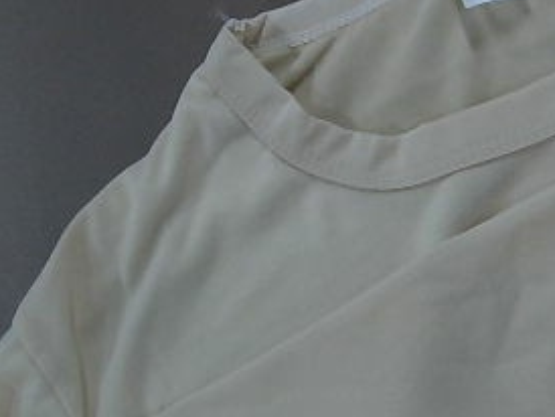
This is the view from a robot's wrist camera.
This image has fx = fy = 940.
### Which is farther out, pixel (45, 389) or pixel (531, 304)?
pixel (45, 389)

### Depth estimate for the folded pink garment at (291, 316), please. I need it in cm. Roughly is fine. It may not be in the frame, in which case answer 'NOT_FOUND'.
NOT_FOUND

### Could you estimate how far the neckline at (531, 110) is from the camera, in cm? Roughly is fine. It may not be in the frame, in which case answer 'NOT_FOUND'.
28 centimetres

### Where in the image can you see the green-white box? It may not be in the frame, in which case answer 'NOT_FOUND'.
NOT_FOUND

